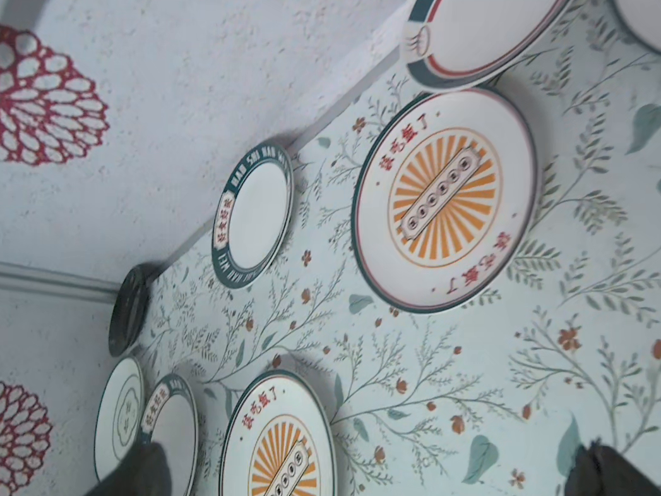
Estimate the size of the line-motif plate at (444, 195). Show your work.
Actual size ≈ 17.7 cm
Opposite edges: (397, 307), (489, 90)
Size in pixels = √((489 − 397)² + (307 − 90)²) = 236 px
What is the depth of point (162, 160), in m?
0.575
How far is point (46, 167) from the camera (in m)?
0.548
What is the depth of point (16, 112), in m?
0.472
